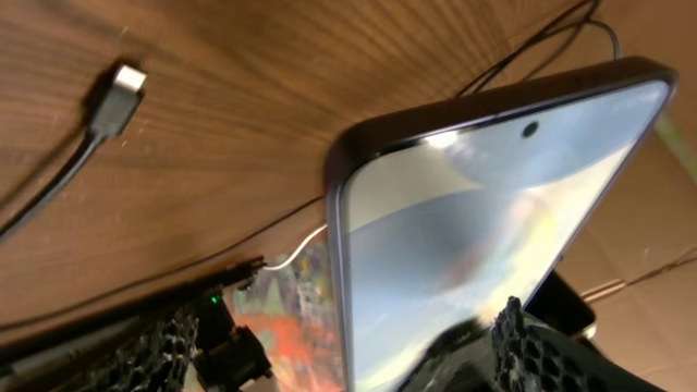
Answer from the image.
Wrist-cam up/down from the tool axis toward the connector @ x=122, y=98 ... Up.
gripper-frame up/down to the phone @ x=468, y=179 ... 4.3cm up.
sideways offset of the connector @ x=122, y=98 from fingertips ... 7.4cm left.
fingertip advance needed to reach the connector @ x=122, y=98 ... 4.7cm.
